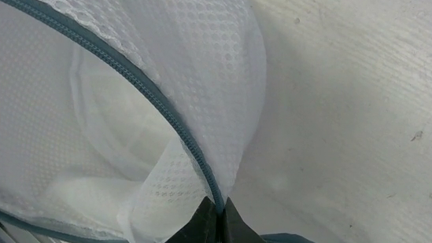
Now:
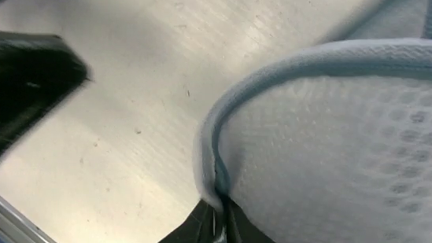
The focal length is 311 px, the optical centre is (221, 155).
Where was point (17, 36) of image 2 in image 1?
moved
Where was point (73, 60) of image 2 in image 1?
moved
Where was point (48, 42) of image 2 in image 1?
moved
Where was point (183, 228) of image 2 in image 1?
on the gripper
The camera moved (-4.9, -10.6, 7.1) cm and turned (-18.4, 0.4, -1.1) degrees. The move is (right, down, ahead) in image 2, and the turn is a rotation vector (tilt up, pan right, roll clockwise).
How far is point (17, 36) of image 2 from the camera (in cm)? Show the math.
Match in image 1: it moved, so can't triangulate
Depth by eye ≈ 6.8 cm
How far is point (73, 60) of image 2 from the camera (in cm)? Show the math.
Match in image 1: it moved, so can't triangulate
Depth by eye ≈ 7.4 cm
